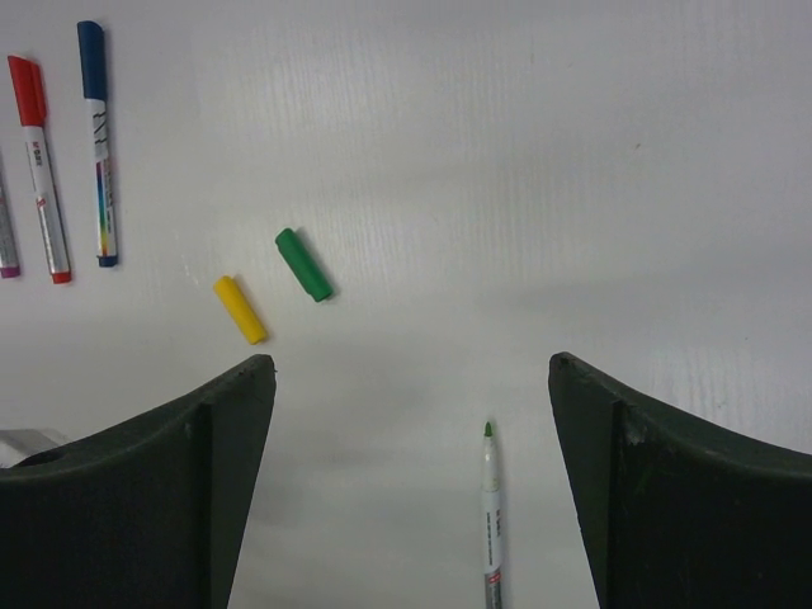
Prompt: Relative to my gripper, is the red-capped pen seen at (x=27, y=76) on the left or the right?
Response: left

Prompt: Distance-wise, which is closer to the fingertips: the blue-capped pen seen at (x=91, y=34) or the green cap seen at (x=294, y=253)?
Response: green cap

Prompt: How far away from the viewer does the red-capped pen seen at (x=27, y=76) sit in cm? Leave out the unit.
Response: 30.3

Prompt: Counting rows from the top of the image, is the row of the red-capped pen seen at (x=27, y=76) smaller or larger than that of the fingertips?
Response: smaller

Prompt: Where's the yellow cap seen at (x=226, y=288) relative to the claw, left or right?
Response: left

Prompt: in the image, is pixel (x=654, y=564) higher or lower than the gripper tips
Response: lower

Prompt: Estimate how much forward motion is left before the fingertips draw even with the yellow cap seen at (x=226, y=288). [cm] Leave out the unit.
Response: 10.7

